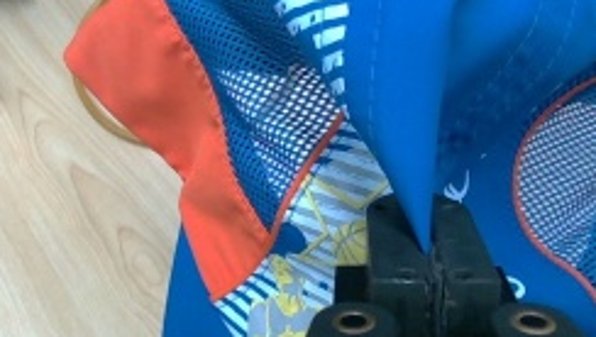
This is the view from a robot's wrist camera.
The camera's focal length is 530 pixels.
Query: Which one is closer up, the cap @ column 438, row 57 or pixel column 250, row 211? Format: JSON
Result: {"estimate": "cap @ column 438, row 57"}
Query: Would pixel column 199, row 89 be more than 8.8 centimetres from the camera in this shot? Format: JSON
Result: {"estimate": true}
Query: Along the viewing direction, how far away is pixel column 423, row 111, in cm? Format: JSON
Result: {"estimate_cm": 9.5}
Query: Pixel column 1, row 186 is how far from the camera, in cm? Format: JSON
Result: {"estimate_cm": 35.8}
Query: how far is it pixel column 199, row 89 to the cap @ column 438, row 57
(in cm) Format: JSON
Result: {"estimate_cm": 7.3}
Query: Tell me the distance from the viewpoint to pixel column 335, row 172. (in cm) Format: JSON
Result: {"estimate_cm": 13.1}
